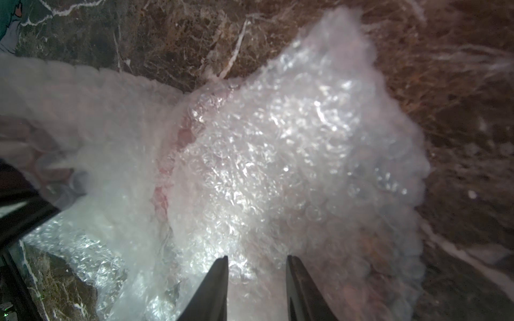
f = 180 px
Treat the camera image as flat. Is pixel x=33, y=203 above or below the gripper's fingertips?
Above
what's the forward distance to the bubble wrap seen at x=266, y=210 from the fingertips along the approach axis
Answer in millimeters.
Around 31 millimeters
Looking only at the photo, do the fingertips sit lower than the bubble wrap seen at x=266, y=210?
Yes
